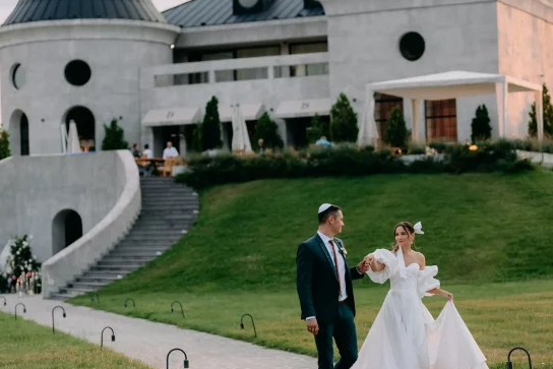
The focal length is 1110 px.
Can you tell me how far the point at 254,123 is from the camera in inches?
1913

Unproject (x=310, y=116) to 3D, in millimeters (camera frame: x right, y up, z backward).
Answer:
(1480, 2959, -48145)

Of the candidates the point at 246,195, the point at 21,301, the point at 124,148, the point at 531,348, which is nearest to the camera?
the point at 531,348

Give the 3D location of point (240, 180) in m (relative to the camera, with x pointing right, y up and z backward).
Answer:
(-1.30, 0.15, -40.43)

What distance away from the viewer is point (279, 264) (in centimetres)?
3157

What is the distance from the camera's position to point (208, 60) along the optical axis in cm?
5423

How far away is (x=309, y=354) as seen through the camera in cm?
1617

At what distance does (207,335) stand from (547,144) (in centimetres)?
2230

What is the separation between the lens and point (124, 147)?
48952 millimetres

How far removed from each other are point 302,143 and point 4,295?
1734 centimetres

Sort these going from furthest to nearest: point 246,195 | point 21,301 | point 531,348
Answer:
point 246,195, point 21,301, point 531,348

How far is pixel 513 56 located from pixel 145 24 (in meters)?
17.0

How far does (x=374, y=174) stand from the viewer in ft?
124

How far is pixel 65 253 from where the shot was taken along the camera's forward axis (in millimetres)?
33840

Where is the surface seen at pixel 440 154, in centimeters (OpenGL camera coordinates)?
(558, 104, -3743)

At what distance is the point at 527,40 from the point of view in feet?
154

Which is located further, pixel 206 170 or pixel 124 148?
pixel 124 148

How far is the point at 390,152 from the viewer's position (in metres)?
37.9

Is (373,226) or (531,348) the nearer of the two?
(531,348)

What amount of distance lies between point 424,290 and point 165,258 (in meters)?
23.0

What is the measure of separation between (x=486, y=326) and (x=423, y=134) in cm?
2919

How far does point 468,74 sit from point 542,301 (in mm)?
17432
